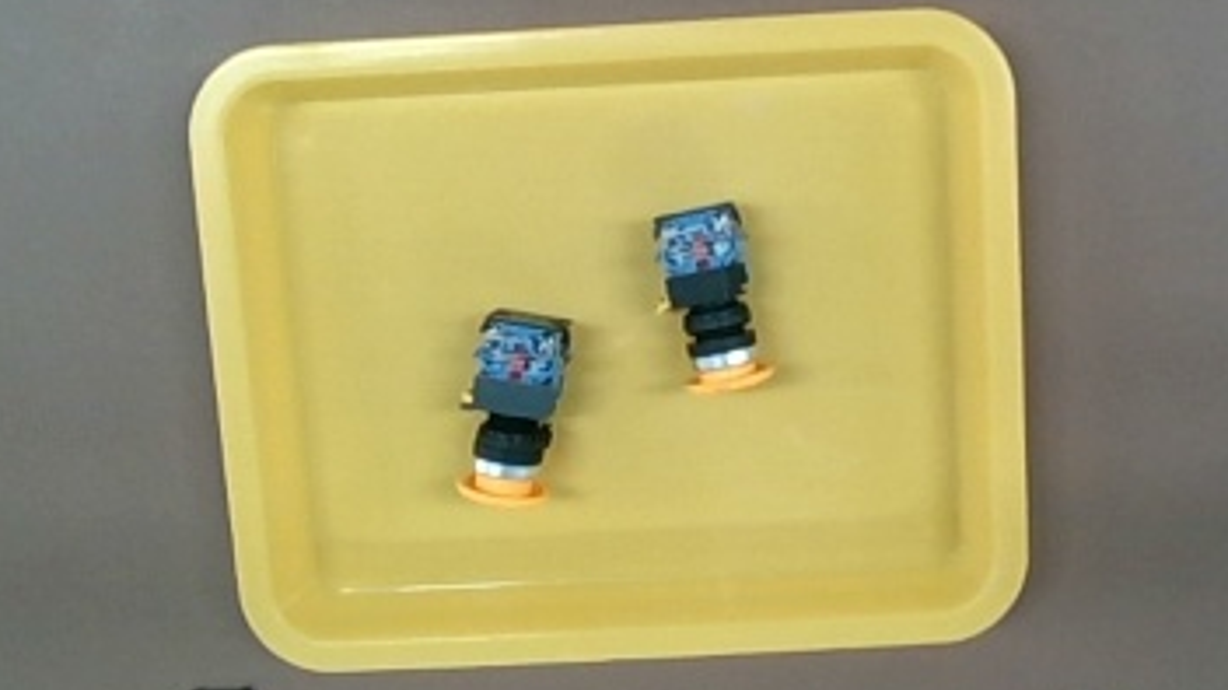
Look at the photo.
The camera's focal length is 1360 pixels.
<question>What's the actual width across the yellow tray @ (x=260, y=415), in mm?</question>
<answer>My estimate is 339 millimeters.</answer>
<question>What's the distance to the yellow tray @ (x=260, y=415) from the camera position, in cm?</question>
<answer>About 57.7 centimeters from the camera.</answer>
